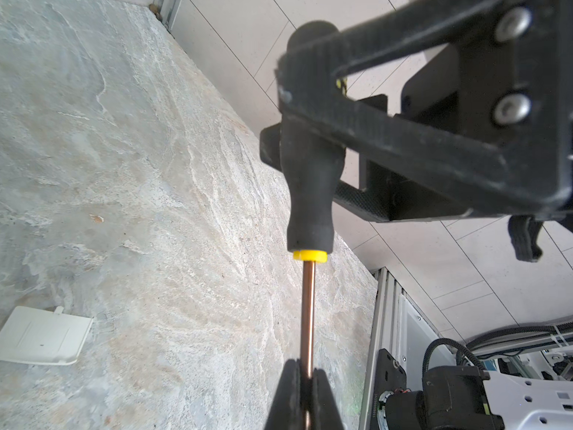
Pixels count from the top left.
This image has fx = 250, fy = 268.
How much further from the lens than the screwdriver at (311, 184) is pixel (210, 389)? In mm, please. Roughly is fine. About 149 mm.
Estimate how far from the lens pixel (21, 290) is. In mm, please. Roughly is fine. About 198 mm.
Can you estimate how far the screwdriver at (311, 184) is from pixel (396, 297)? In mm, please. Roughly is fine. About 575 mm.
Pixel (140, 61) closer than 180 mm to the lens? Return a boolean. False
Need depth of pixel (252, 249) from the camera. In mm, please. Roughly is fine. About 370 mm.
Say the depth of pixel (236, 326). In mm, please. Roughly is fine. About 294 mm.
